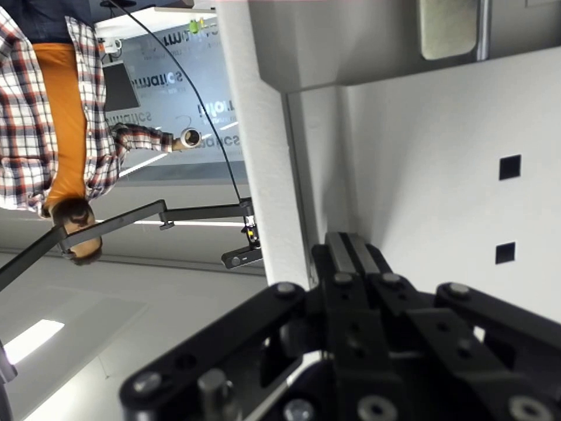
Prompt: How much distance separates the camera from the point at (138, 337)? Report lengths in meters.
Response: 2.82 m.

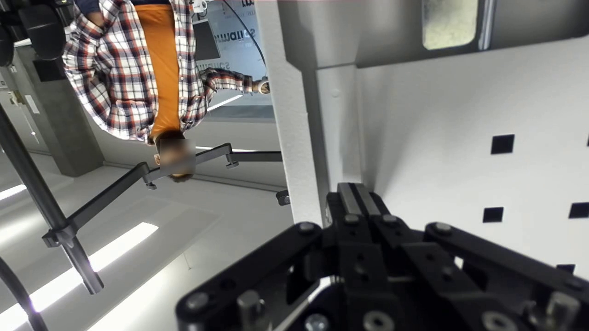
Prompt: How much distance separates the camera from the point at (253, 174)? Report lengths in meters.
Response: 4.13 m.

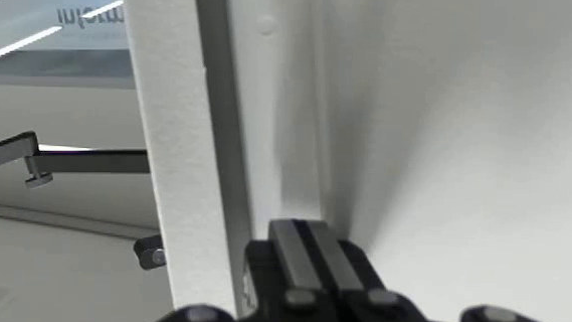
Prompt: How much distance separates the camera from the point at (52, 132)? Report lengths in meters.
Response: 3.91 m.

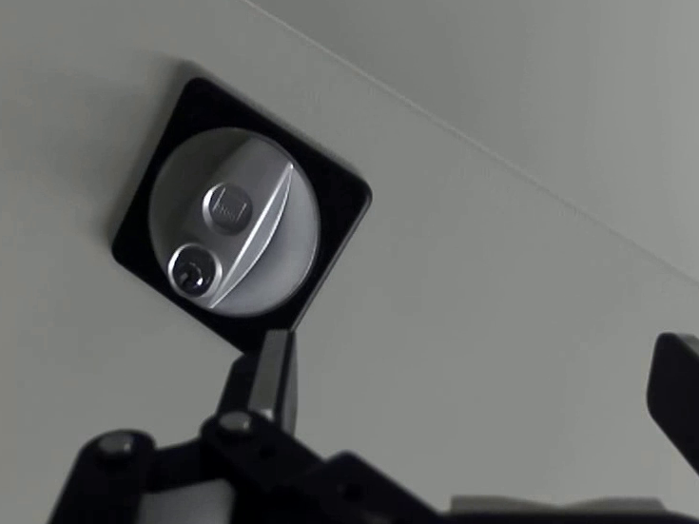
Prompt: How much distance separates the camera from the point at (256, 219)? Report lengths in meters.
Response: 0.24 m.

